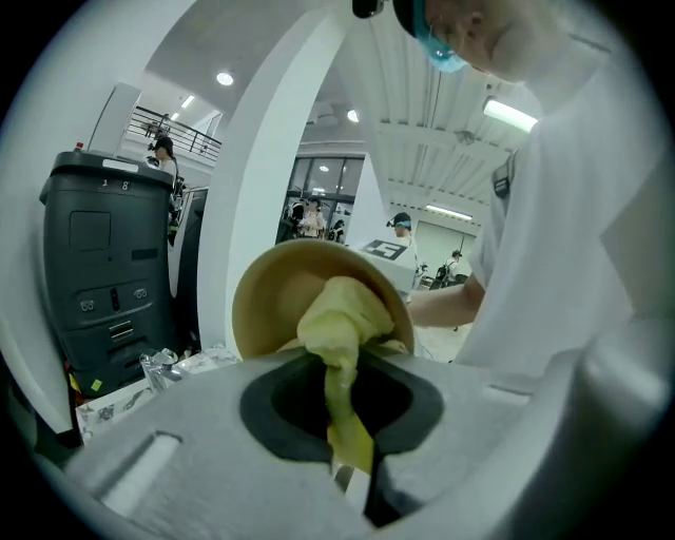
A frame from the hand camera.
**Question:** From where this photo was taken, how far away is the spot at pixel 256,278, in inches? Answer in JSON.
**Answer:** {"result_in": 3.9}

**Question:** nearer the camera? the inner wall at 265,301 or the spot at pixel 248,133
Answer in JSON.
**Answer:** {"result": "inner wall at 265,301"}

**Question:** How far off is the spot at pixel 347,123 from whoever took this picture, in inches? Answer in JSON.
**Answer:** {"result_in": 166.4}

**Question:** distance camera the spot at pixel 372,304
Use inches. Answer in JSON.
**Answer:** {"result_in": 3.9}

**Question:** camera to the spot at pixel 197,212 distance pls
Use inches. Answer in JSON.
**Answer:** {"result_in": 27.3}

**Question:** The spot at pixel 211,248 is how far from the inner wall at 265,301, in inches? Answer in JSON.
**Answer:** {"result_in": 22.0}

